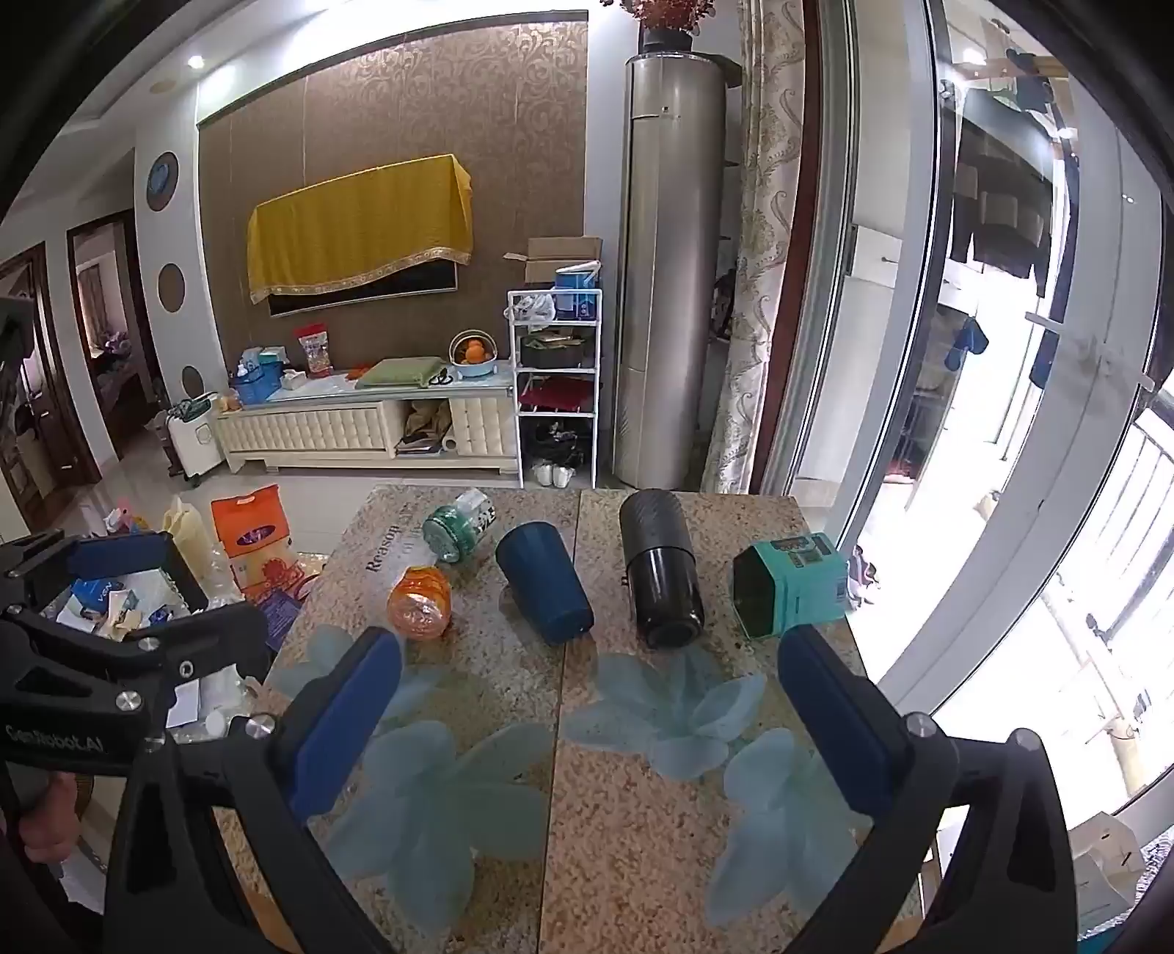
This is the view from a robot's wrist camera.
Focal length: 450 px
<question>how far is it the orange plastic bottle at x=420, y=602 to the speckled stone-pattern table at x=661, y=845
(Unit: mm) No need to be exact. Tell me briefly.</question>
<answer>I'd say 304 mm.</answer>
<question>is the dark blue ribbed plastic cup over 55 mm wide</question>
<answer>Yes</answer>
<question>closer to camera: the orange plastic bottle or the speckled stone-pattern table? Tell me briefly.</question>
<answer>It's the speckled stone-pattern table.</answer>
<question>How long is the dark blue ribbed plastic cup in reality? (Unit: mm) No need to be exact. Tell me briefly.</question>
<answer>Around 127 mm, longest side.</answer>
